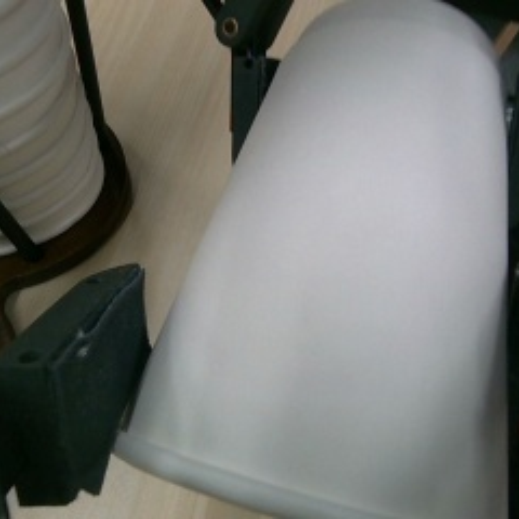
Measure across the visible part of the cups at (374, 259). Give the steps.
Real size ~ 5.5 cm
Opposite edges: (195, 259), (507, 259)
Size in the image = 507 - 195 = 312 px
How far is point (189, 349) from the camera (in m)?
0.071
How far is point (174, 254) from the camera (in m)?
0.218
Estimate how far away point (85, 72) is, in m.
0.191
